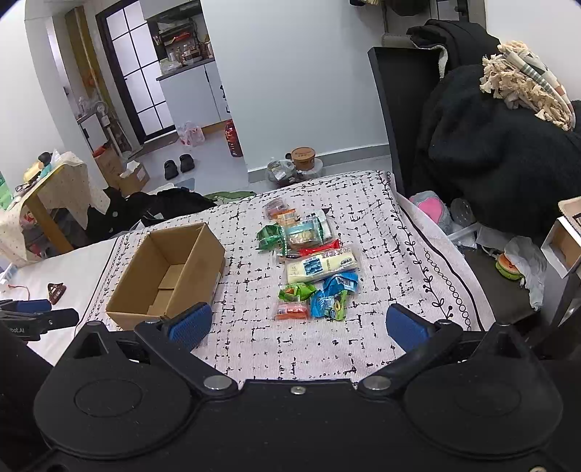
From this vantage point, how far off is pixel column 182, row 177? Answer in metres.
1.954 metres
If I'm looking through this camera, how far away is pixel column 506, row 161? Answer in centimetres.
32.6 centimetres
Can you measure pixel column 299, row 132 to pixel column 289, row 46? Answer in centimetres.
53.1 centimetres
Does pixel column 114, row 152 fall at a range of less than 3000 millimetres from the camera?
yes
